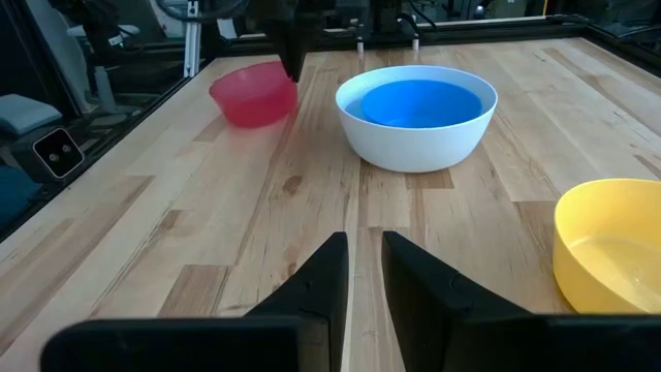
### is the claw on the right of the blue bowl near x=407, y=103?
No

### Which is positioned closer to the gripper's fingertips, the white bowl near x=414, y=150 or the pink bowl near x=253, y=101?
The white bowl

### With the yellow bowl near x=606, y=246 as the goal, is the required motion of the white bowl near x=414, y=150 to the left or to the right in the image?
Right

